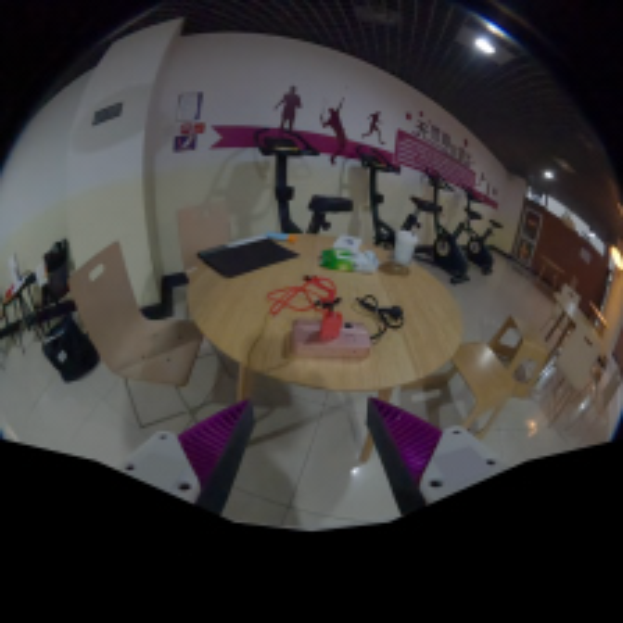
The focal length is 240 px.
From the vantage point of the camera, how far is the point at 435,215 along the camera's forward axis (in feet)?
10.172

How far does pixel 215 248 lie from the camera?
33.78 inches

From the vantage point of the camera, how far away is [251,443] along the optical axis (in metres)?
1.039

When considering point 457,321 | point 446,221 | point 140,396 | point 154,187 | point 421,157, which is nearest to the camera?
point 457,321

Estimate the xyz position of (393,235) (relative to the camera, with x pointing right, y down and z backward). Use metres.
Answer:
(0.848, -0.782, -2.341)

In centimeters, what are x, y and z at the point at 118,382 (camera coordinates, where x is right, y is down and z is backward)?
(-121.1, 45.0, -109.7)

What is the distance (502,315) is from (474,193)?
9.707 feet

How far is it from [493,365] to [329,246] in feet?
3.425

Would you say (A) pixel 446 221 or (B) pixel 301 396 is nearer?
(B) pixel 301 396

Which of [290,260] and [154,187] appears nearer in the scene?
[290,260]

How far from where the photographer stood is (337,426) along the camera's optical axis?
1.180 m

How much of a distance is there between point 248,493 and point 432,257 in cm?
386.6

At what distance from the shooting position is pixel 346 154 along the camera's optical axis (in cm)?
224.5

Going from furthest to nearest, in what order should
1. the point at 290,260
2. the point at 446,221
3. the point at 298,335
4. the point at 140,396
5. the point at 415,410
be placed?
the point at 446,221, the point at 415,410, the point at 140,396, the point at 290,260, the point at 298,335

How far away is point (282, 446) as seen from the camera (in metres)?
1.053

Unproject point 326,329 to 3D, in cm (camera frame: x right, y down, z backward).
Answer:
(3.0, 3.7, -47.7)

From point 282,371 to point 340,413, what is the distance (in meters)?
0.958

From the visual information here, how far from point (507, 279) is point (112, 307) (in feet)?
19.166

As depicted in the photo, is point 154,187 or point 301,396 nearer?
point 301,396

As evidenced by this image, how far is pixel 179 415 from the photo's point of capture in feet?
3.470

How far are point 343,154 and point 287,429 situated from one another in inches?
102.08

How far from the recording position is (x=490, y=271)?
12.288 ft

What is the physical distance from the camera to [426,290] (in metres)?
0.797
